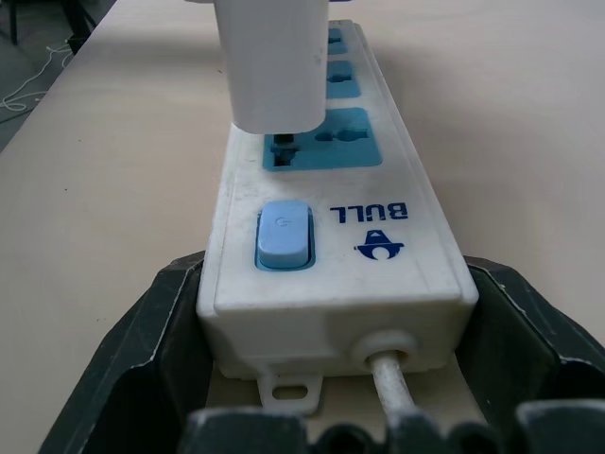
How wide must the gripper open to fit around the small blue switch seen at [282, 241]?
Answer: 11 millimeters
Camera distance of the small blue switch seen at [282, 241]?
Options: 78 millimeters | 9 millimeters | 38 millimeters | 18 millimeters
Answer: 78 millimeters
